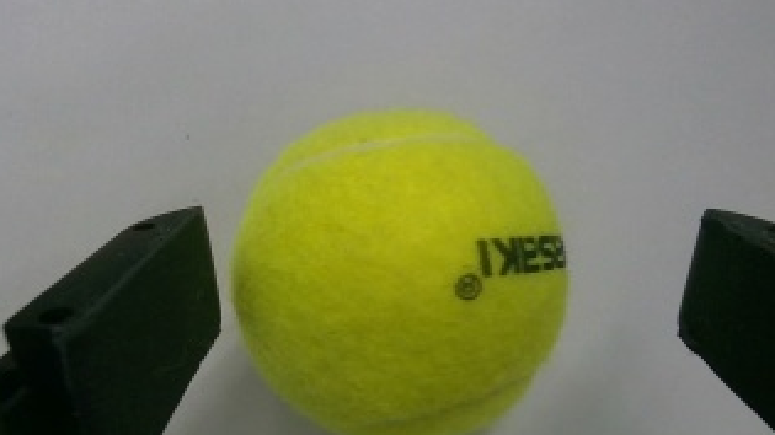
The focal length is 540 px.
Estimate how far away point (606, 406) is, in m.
0.141
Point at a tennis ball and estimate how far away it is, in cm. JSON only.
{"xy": [402, 276], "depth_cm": 7.6}
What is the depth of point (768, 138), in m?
0.182
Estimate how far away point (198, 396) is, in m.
0.124
